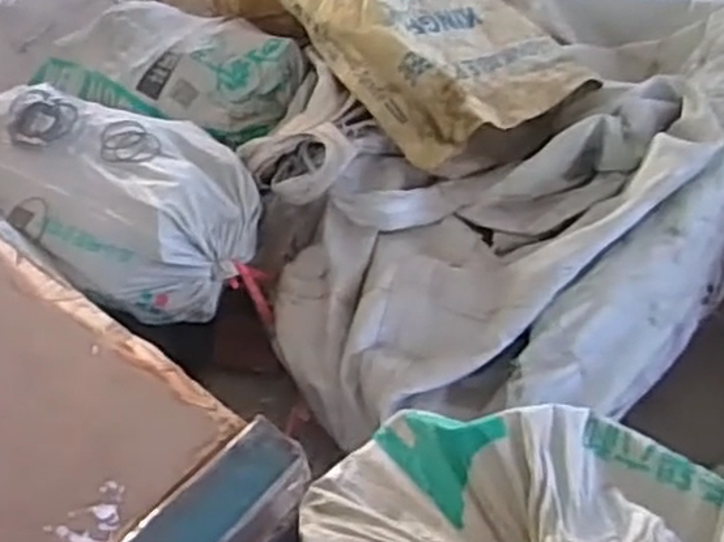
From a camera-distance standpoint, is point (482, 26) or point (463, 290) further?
point (482, 26)

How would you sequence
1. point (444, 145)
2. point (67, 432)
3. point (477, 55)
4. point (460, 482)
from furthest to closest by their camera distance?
point (477, 55)
point (444, 145)
point (460, 482)
point (67, 432)

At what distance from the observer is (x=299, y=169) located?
1632mm

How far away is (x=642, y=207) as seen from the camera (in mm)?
1404

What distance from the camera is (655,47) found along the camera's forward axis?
1.955 metres

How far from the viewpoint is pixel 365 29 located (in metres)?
1.649

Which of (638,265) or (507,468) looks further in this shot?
(638,265)

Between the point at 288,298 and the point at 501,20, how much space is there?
76.6 centimetres

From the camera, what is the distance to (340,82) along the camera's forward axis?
5.652 feet

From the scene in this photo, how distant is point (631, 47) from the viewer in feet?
6.556

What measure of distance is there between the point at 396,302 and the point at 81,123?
0.668 metres

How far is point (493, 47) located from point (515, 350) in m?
0.713

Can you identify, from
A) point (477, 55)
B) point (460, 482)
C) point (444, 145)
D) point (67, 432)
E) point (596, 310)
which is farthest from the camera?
point (477, 55)

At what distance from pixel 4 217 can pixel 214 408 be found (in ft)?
3.469

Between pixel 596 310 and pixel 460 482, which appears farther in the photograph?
pixel 596 310

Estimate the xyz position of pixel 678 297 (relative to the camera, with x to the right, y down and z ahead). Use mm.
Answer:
(469, 36, 1394)

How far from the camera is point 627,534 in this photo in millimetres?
589

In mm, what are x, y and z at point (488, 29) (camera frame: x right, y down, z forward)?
(255, -505, 1830)

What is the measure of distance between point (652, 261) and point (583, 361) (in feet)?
0.651

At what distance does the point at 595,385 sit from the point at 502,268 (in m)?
0.245

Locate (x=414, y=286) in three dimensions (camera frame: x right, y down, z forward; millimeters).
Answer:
(80, 24, 1428)

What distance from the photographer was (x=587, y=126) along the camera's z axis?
1558 millimetres

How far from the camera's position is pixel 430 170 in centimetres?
159.9
